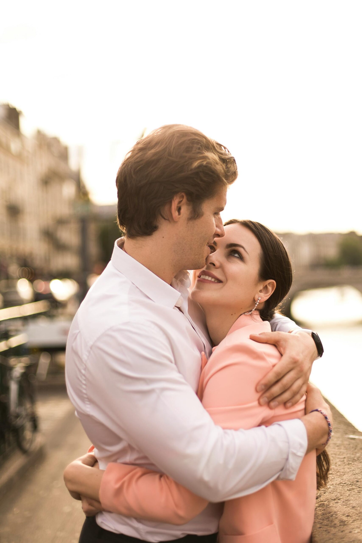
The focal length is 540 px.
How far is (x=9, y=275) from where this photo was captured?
32719 millimetres

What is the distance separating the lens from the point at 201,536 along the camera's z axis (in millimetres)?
1777

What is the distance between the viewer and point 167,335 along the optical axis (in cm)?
165

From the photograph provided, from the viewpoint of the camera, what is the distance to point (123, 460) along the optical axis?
1690 mm

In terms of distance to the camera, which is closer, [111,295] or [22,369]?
[111,295]

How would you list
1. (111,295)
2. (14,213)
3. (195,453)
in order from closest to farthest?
1. (195,453)
2. (111,295)
3. (14,213)

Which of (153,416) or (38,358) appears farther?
(38,358)

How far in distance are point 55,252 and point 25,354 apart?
56.8 meters

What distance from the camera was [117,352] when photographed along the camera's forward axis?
1486mm

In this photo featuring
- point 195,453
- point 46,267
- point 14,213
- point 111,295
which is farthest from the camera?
point 46,267

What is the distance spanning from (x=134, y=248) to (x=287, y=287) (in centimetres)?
80

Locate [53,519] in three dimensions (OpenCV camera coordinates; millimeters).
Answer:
(-1368, 2663, 5781)

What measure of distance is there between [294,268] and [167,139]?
1.03 m

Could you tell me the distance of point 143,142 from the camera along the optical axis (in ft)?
6.05

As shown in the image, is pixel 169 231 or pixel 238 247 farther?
pixel 238 247

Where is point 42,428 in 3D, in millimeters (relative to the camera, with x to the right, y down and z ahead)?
(-2284, 2590, 8867)

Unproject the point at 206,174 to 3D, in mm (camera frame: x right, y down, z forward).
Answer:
(86, -327, 1823)

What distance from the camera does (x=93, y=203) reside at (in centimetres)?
1246

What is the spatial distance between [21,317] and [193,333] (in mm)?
6854

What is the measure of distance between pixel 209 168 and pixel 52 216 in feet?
197

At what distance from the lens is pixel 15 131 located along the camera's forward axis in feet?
146

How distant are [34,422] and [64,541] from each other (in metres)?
2.43

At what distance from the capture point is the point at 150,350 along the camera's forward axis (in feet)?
4.92
